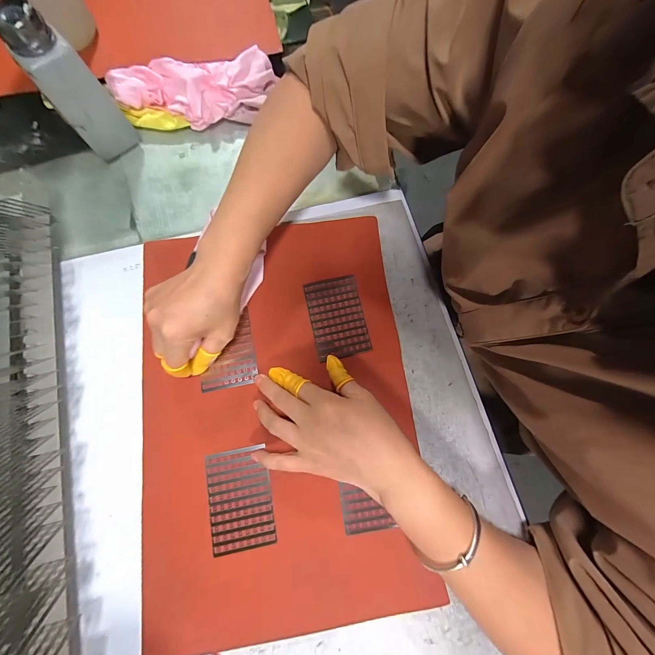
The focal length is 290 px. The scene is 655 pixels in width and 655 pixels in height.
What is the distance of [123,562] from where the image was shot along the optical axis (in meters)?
0.262

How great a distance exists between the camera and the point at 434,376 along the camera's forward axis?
30.8 centimetres

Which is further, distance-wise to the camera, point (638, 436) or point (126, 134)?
point (126, 134)

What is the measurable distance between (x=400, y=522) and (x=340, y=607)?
10.6 centimetres

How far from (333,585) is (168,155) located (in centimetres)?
50.4

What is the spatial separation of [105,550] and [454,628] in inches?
12.48

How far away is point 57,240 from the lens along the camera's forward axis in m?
0.351

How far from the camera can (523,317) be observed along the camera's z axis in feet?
0.645

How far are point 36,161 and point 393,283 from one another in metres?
0.471

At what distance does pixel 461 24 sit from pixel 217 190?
29.3 centimetres

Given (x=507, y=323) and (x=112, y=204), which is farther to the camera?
(x=112, y=204)

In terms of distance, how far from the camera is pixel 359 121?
23.6cm

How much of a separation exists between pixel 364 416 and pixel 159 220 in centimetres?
32.6

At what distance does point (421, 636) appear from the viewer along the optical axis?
25.2 centimetres

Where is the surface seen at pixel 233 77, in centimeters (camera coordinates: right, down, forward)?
(-11.1, -29.8, 35.6)

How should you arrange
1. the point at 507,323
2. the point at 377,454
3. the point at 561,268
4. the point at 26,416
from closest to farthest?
the point at 561,268
the point at 507,323
the point at 377,454
the point at 26,416

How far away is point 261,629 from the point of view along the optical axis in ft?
0.818

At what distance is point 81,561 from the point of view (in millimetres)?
265

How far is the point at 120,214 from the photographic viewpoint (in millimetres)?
364

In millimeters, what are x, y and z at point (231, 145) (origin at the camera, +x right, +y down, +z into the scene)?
(-123, -234, 384)

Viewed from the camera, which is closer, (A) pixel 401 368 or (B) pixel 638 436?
(B) pixel 638 436

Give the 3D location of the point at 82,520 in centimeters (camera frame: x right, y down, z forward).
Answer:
(-22.5, 17.7, 27.4)

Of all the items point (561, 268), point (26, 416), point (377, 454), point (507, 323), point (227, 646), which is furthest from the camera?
point (26, 416)
